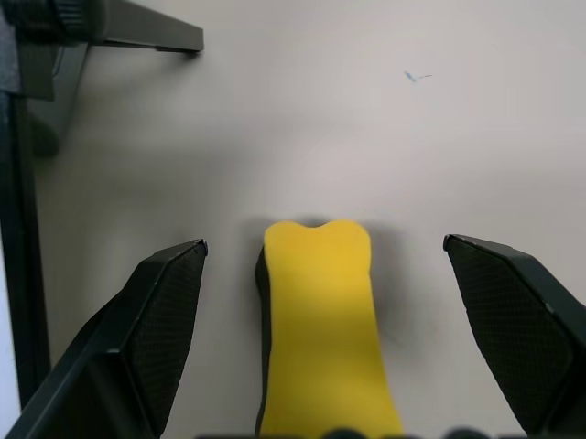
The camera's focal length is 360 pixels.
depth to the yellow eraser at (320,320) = 0.105 meters
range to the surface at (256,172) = 0.134 meters
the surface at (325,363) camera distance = 0.100 meters
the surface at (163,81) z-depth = 0.143 meters
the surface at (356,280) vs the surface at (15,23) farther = the surface at (356,280)
